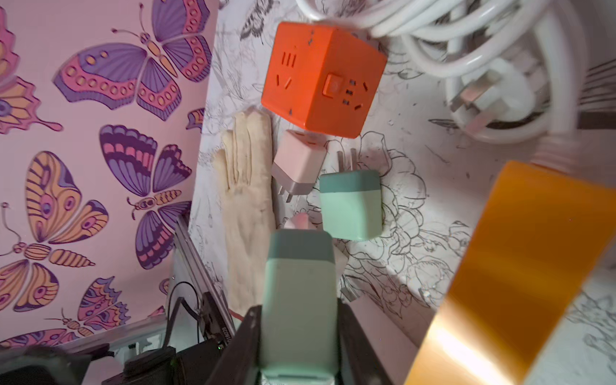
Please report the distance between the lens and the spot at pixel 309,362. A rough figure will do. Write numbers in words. Eight centimetres
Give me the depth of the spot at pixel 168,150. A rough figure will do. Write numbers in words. Forty-nine centimetres
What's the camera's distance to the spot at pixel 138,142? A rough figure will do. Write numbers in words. Forty-five centimetres
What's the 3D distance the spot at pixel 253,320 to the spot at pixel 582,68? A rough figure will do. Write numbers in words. Sixteen centimetres
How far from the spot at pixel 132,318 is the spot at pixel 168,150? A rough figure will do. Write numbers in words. Forty-two centimetres
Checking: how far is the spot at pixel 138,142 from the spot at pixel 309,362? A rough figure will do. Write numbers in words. Fifty-two centimetres
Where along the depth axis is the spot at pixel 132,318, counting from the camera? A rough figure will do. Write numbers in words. Sixty-one centimetres
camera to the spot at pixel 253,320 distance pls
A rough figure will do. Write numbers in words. Nine centimetres
